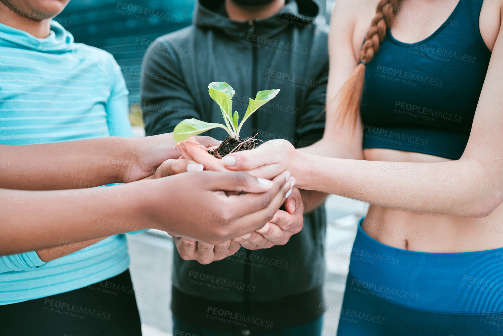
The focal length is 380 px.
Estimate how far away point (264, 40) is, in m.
0.67
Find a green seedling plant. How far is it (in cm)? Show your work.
Position in the image: (226, 110)
Opposite edges: (173, 135), (278, 88)
Apparent size = sqrt((278 - 173)^2 + (135 - 88)^2) = 115 px
Actual size ≈ 14.3 cm
Depth = focal length * actual size / apparent size = 380 * 14.3 / 115 = 47.3 cm
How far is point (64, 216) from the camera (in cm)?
36.7
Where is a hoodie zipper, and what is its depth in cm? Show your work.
Position in the image: (254, 74)
Opposite edges: (252, 20), (254, 134)
Apparent size = sqrt((254 - 252)^2 + (134 - 20)^2) = 114 px
Actual size ≈ 19.5 cm
Depth = focal length * actual size / apparent size = 380 * 19.5 / 114 = 65.0 cm
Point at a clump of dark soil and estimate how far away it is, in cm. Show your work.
Position in the image: (233, 146)
Opposite edges: (209, 152), (257, 140)
Apparent size = sqrt((257 - 209)^2 + (152 - 140)^2) = 49 px
Actual size ≈ 6.4 cm
Depth = focal length * actual size / apparent size = 380 * 6.4 / 49 = 49.6 cm
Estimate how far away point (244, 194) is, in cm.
40.7
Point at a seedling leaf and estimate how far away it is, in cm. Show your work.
Position in the image: (194, 128)
Opposite edges: (173, 131), (224, 125)
Apparent size = sqrt((224 - 173)^2 + (131 - 125)^2) = 51 px
Actual size ≈ 5.7 cm
Depth = focal length * actual size / apparent size = 380 * 5.7 / 51 = 42.5 cm
